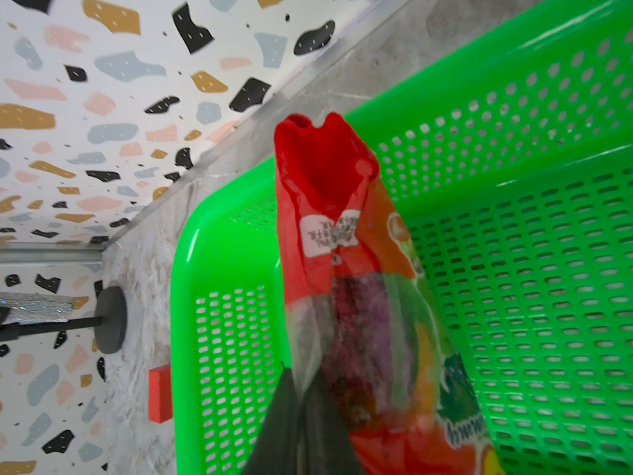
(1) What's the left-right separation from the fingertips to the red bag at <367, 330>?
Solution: Right: 1.8 cm.
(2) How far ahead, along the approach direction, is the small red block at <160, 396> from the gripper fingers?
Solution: About 17.0 cm.
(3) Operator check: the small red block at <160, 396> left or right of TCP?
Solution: Left.
